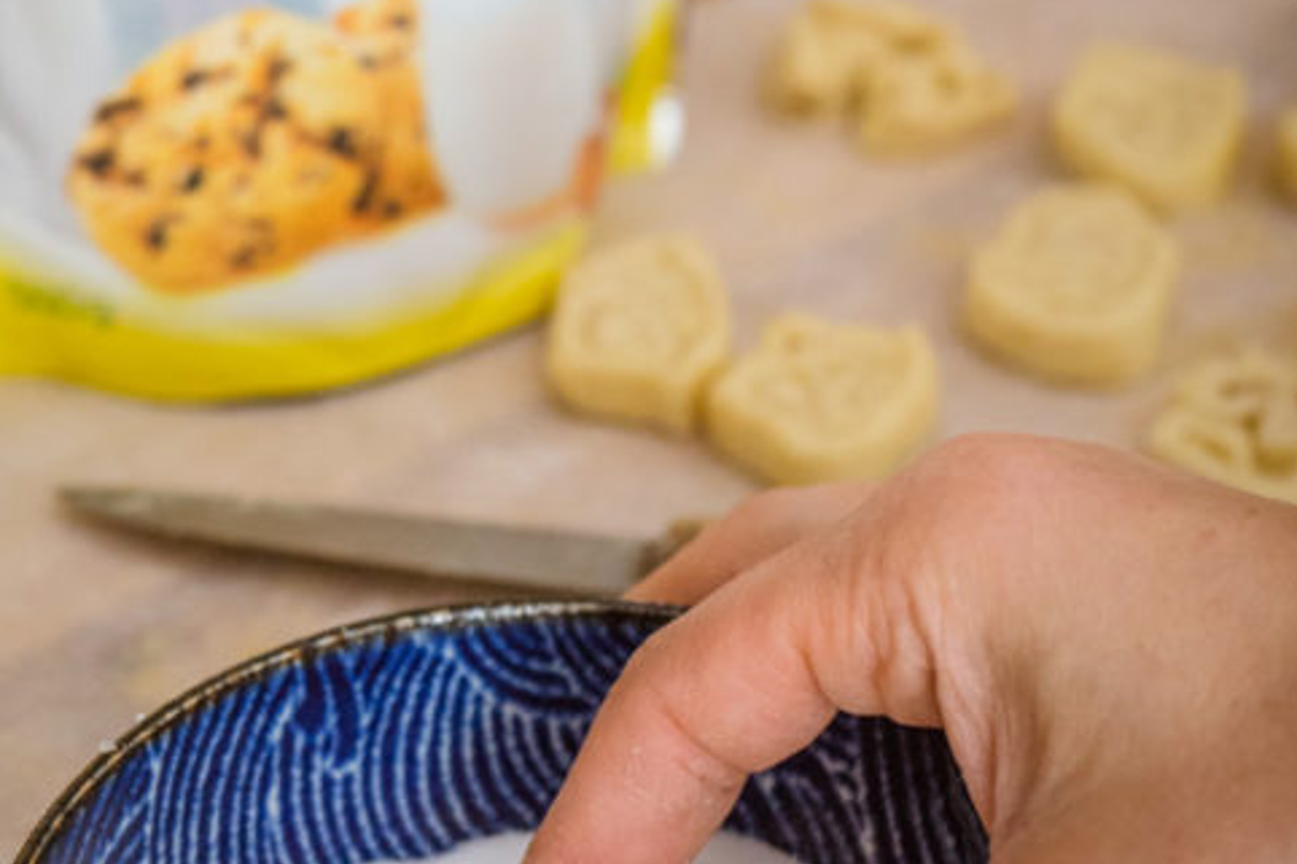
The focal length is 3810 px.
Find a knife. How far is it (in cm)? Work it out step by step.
Pixel: (386, 536)
Opposite edges: (57, 493), (665, 558)
Span in pixels = √((665 - 57)² + (558 - 493)²) = 611 px
Actual span ≈ 9.1 cm
Distance = focal length × actual span / span in pixels = 3810 × 9.1 / 611 = 56.7 cm
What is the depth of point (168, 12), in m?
0.593
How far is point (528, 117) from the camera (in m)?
0.632
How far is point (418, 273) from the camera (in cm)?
62.6
